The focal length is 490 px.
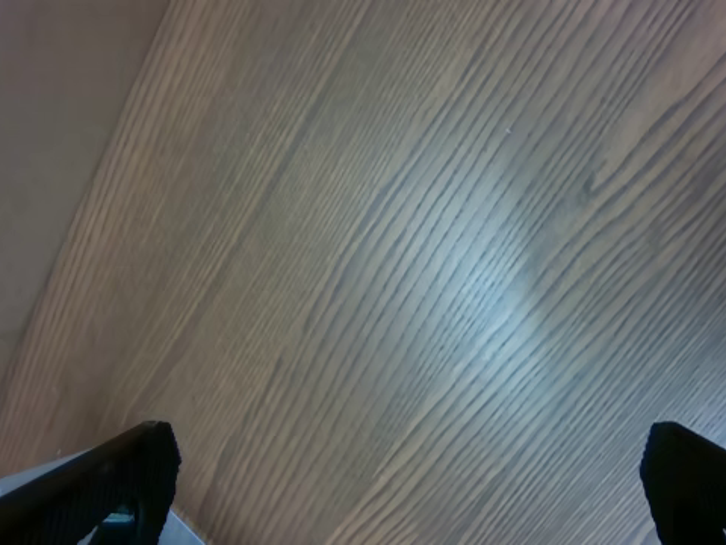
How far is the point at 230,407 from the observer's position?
0.440 m

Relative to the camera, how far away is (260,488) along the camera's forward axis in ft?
1.427

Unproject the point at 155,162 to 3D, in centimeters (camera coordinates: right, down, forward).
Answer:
(-18.3, -9.8, 45.0)

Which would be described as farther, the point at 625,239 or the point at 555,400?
the point at 555,400

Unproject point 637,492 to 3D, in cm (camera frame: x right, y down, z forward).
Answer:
(18.4, 14.8, 31.3)

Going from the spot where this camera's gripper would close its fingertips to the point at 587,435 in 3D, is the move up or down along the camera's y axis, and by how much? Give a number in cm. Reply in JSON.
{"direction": "down", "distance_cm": 7.7}

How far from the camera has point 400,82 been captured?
35.6 centimetres

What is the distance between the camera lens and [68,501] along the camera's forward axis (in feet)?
0.231

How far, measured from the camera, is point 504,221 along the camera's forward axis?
0.335 m

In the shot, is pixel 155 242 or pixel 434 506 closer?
pixel 434 506

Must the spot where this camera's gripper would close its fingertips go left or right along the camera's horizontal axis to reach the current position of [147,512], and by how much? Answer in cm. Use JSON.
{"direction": "left", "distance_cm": 4.5}

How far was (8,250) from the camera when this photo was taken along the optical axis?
1.518ft

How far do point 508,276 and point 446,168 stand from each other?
0.088 meters

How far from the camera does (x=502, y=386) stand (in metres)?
0.344

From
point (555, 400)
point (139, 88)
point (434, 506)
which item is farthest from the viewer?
point (139, 88)

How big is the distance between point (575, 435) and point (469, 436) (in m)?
0.074

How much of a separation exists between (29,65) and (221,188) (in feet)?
0.517

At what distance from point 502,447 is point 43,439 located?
47.8 centimetres

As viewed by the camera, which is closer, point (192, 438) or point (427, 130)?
point (427, 130)

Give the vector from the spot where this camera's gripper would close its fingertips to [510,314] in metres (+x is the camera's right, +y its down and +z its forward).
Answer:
(0.096, -0.005, 0.243)

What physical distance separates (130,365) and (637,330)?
438 mm

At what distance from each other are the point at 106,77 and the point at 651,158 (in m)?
0.433

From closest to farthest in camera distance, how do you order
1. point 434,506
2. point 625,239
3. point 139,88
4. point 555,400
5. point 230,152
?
1. point 625,239
2. point 555,400
3. point 434,506
4. point 230,152
5. point 139,88

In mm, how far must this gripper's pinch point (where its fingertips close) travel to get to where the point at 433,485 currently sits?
308

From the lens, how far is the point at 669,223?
294 millimetres

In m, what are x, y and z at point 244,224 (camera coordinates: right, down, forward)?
(-0.098, -0.040, 0.419)

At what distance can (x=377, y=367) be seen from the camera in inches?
15.01
